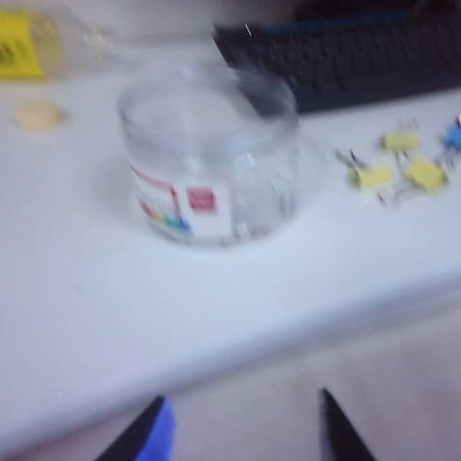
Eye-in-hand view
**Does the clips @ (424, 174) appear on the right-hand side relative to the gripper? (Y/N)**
Y

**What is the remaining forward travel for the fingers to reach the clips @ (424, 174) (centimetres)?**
Approximately 21.6 cm

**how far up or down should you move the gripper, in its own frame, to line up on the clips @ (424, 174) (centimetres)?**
Down by 3.1 cm

